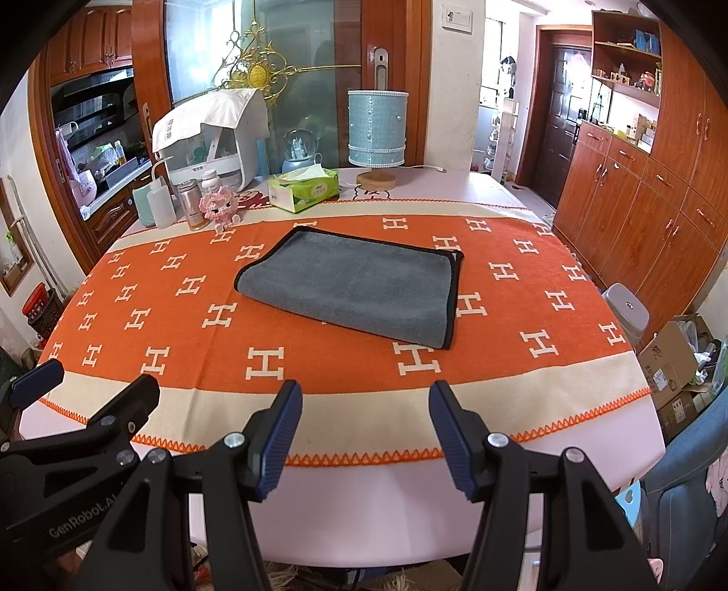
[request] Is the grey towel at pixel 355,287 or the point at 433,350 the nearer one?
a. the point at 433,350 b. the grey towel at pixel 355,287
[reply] a
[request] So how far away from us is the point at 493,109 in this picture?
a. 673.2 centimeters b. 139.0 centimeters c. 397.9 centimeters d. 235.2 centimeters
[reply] d
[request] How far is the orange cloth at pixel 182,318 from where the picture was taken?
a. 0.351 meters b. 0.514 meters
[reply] a
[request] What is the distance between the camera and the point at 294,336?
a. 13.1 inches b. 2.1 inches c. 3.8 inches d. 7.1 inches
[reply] a
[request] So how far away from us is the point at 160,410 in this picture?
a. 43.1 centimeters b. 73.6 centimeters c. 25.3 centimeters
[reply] c
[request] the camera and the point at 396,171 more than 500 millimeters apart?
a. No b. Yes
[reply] b
